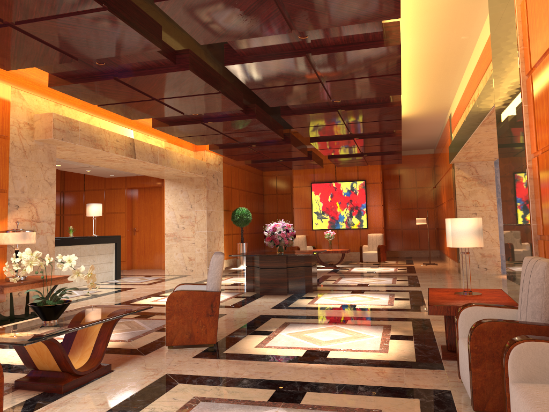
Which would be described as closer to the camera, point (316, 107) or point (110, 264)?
point (316, 107)

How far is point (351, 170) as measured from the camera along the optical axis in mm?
17141

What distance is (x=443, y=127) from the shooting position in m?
14.2

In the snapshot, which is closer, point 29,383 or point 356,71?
point 29,383

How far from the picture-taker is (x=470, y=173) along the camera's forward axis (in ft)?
38.3

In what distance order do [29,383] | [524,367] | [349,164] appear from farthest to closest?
[349,164], [29,383], [524,367]

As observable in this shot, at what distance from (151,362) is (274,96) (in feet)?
14.6

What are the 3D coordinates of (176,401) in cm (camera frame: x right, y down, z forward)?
(-70, 154, 341)

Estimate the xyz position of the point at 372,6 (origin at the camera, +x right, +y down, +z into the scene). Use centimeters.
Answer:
(93, -170, 449)

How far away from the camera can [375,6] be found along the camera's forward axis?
14.7 feet

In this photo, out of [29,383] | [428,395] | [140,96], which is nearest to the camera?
[428,395]

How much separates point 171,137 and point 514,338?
10.7 m

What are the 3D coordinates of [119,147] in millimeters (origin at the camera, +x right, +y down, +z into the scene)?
(-3055, -774, 9383)

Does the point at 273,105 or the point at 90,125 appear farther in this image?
the point at 90,125

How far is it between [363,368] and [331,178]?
1344cm

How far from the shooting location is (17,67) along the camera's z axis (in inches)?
231

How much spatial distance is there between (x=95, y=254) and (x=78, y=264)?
0.66m

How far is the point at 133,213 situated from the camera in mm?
15882

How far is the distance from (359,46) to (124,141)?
18.7 ft

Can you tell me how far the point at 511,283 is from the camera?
5642mm

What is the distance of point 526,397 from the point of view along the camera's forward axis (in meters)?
2.29

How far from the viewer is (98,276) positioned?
38.3ft

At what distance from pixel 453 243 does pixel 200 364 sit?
264 centimetres
